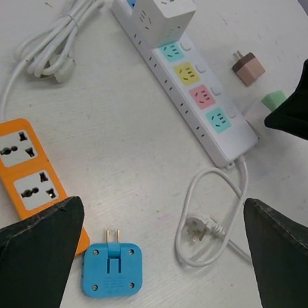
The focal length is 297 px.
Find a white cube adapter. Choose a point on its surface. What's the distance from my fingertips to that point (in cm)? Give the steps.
Where the fingertips would meet: at (162, 204), depth ≈ 14.9 cm
White cube adapter: at (162, 10), depth ≈ 37.4 cm
Ahead = object depth - fingertip depth = 37.4 - 14.9 = 22.5 cm
Right of the fingertips ≈ -0.8 cm
Down from the fingertips ≈ -22.1 cm
Total distance = √(ahead² + right² + down²) = √(22.5² + (-0.8)² + (-22.1)²) = 31.5 cm
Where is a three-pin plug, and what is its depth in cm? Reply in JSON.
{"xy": [201, 231], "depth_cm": 37.8}
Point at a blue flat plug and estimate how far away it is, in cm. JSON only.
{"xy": [112, 269], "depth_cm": 32.0}
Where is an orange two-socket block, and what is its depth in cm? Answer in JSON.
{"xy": [29, 172], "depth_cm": 30.2}
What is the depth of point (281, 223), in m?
0.10
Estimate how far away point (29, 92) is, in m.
0.36
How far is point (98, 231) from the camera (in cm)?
34.2
